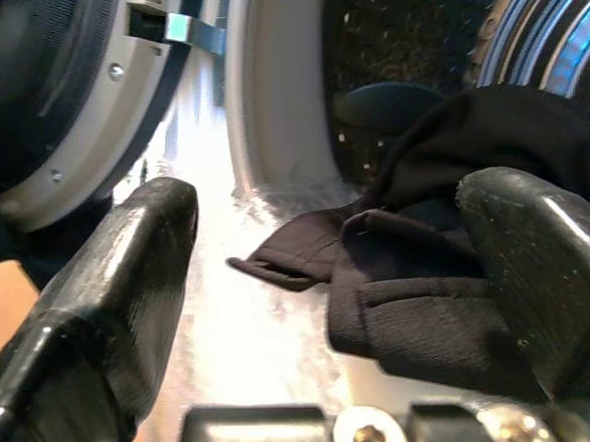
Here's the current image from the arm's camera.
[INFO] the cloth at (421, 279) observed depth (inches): 4.7
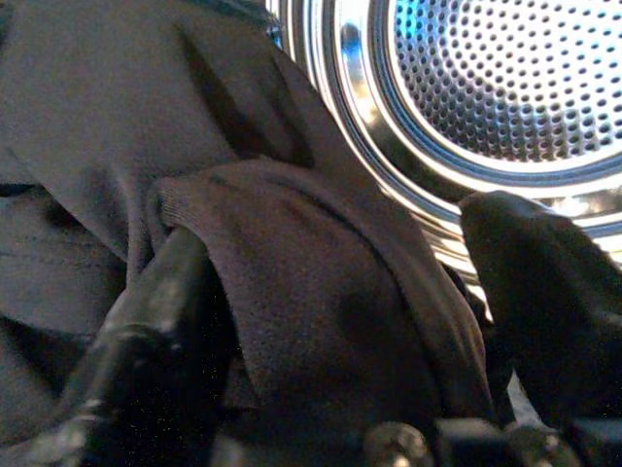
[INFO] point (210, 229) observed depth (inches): 2.6
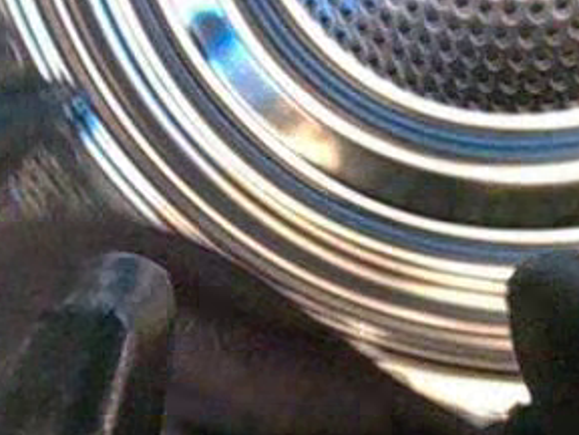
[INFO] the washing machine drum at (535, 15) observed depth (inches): 18.2
